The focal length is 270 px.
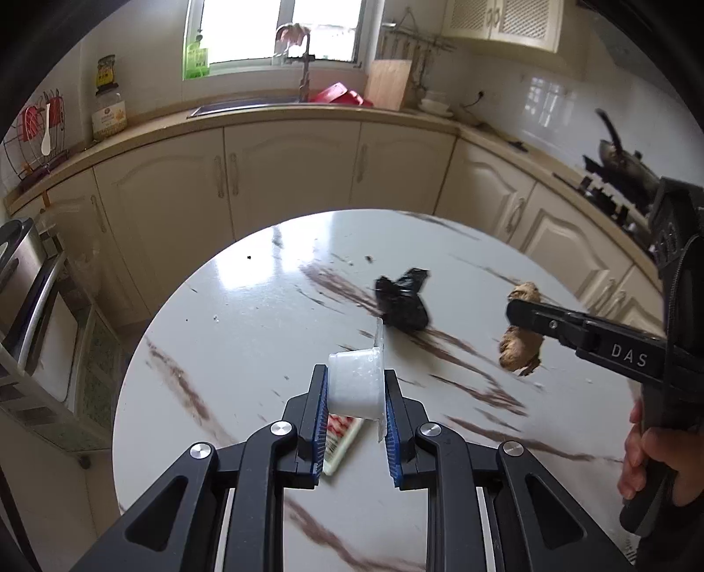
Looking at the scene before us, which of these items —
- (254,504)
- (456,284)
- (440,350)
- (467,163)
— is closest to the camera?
(254,504)

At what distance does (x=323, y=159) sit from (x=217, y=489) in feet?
2.543

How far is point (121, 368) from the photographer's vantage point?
793mm

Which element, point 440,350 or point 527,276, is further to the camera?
point 527,276

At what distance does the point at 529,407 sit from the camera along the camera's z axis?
0.212m

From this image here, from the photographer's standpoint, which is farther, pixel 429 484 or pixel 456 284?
pixel 456 284

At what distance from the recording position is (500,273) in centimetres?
35.0

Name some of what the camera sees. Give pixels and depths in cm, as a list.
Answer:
- round marble table (246, 335): 23.0 cm
- crumpled black plastic bag (402, 302): 23.8 cm
- small white plastic cup (356, 387): 10.6 cm

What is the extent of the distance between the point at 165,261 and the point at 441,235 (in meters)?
0.765

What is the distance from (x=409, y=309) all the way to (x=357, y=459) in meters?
0.133

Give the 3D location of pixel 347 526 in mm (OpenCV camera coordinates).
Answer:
(-3, 144, 137)

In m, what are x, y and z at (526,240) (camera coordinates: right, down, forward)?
(0.537, -0.203, 0.710)

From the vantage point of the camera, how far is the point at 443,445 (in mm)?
70

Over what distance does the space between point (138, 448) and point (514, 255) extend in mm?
542

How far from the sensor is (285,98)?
0.873m

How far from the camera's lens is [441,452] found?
0.067 metres

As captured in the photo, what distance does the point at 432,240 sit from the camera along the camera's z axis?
380mm

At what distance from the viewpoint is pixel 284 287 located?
275 millimetres
